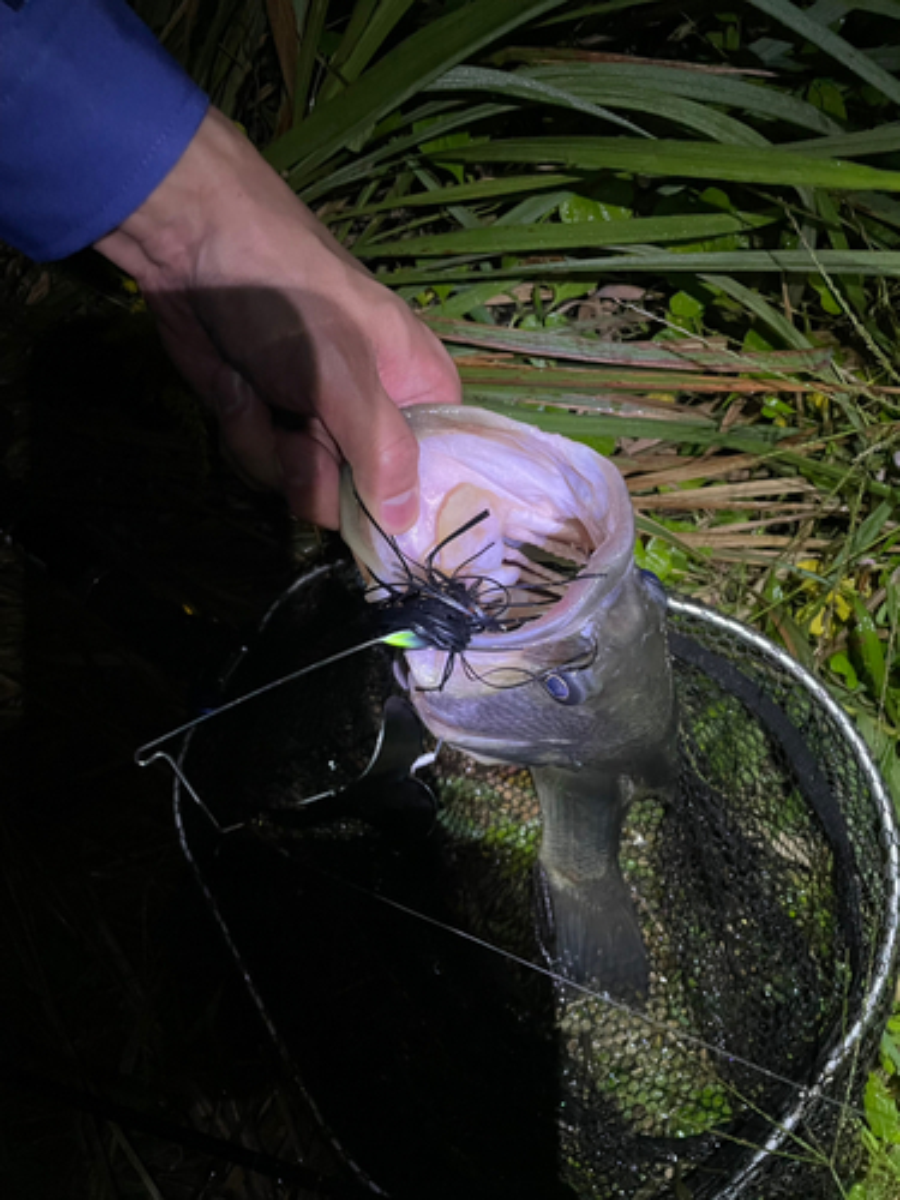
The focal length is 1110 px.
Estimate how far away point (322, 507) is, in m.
0.56
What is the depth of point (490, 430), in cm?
42.8
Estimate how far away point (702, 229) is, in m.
0.59
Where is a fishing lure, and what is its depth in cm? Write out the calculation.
Position in the image: (462, 610)
Edges: (370, 570), (584, 668)
Size in the image = √((584 - 370)² + (668 - 570)²) = 235 px
True size ≈ 9.0 cm
Depth = focal length × true size / size in the image = 1110 × 9.0 / 235 = 42.5 cm
